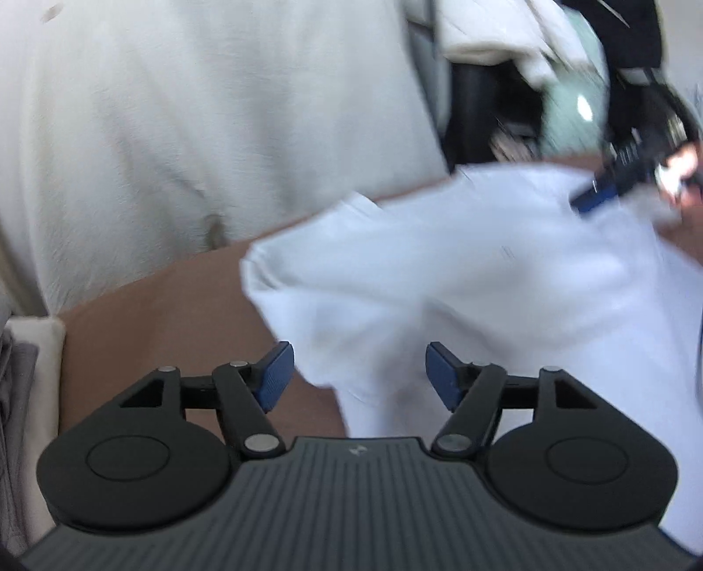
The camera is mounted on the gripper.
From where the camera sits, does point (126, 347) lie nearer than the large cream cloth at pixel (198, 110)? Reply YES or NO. YES
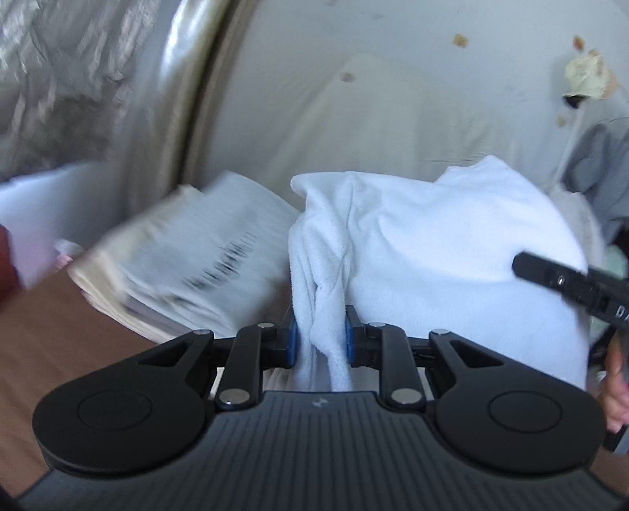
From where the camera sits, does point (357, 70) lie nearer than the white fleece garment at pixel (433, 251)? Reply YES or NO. NO
